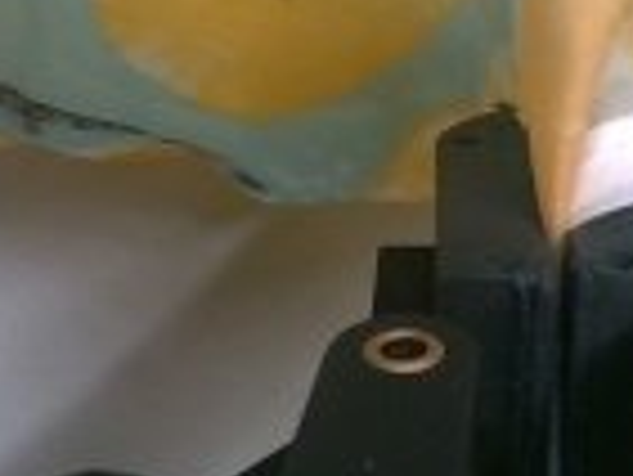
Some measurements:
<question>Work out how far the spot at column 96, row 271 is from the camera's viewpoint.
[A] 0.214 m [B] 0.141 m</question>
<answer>B</answer>
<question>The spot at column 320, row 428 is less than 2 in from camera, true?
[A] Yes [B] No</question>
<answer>B</answer>
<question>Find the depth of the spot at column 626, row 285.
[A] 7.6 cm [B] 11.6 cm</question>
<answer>A</answer>
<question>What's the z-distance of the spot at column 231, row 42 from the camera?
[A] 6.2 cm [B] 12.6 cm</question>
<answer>B</answer>
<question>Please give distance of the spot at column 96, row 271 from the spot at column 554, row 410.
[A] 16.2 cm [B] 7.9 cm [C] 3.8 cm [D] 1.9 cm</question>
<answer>B</answer>
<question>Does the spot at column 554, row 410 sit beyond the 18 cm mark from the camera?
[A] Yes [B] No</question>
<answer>B</answer>
